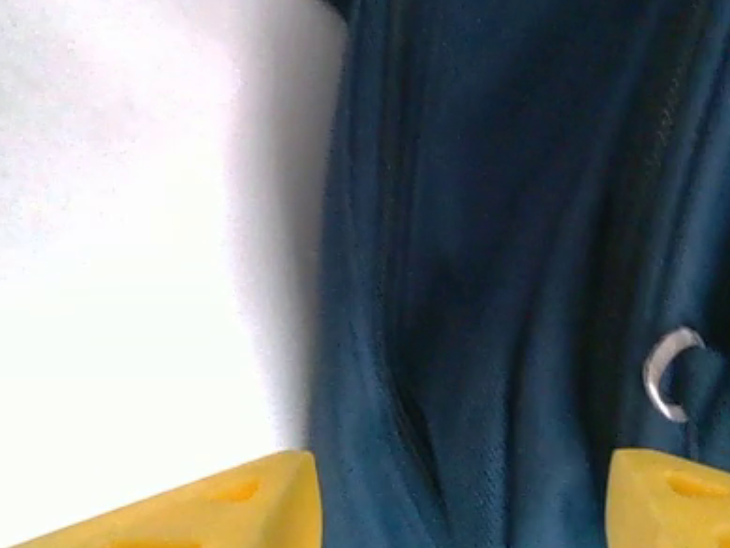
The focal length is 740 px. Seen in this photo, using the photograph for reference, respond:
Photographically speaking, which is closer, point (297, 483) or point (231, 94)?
point (297, 483)

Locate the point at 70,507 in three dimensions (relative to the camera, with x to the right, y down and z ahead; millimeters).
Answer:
(-55, 44, 151)

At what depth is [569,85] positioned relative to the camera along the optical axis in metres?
0.137

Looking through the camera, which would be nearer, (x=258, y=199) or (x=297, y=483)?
(x=297, y=483)

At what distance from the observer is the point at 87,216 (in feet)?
0.469

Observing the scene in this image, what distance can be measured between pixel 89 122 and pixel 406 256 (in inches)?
2.53

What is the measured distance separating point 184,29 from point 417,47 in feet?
0.151

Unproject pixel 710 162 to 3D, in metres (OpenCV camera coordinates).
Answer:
(0.056, -0.018, 0.113)

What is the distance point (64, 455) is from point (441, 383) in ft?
0.237

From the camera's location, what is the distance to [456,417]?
0.143 meters

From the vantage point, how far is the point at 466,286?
5.83 inches

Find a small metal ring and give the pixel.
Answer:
(670, 376)

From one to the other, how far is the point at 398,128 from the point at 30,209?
0.222 ft

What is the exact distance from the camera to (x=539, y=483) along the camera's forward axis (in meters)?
0.132

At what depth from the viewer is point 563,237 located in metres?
0.130

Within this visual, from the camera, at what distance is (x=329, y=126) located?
0.535 ft

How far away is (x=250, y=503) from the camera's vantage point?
0.265 ft
